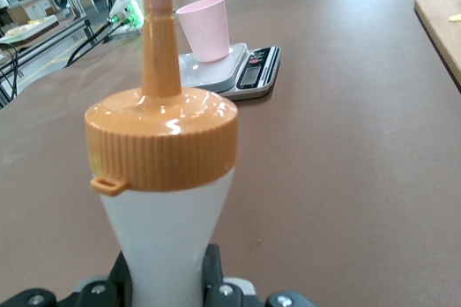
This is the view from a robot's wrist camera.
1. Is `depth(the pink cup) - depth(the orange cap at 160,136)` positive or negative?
positive
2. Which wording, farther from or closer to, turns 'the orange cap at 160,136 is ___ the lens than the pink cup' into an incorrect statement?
farther from
